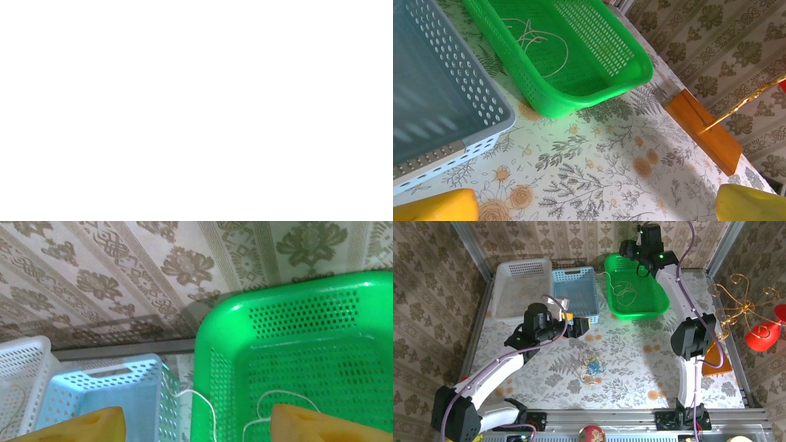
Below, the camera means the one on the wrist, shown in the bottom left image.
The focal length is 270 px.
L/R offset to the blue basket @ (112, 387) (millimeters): left: 142
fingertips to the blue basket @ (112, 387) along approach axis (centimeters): 29.7
